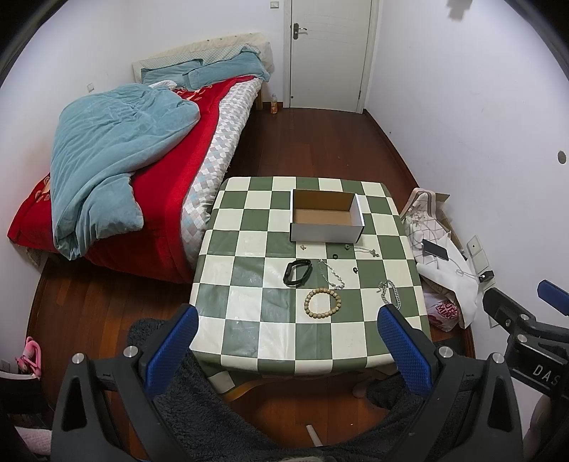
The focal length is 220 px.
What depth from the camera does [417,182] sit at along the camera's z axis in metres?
1.33

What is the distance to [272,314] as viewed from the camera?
1.498ft

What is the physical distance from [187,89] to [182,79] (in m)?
0.27

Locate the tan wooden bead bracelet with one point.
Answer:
(322, 303)

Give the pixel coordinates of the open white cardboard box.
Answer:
(325, 220)

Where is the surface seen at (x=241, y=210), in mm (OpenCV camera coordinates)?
(-133, -91, 629)

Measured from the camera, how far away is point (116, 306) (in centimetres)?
85.0

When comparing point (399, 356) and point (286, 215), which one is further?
point (286, 215)

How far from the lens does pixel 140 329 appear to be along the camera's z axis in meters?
0.37

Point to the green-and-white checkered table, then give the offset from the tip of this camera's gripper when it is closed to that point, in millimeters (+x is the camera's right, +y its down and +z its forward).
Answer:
(249, 334), offset (-79, 162, 298)

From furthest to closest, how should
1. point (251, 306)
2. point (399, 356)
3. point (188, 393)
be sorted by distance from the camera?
point (251, 306), point (188, 393), point (399, 356)

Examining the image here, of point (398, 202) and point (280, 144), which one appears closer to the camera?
point (398, 202)

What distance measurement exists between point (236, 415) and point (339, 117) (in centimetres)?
256.6

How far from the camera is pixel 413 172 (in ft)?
4.53

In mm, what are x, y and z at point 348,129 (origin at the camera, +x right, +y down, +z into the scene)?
(619, -1133, 1929)

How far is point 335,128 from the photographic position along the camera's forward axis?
6.247 feet

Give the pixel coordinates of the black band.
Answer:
(297,272)

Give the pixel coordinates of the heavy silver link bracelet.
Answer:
(389, 293)

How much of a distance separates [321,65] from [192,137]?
6.144 ft

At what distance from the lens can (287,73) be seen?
184.5cm

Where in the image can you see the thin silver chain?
(330, 273)

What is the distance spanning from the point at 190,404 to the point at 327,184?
71.3 centimetres

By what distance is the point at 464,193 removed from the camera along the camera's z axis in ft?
2.77
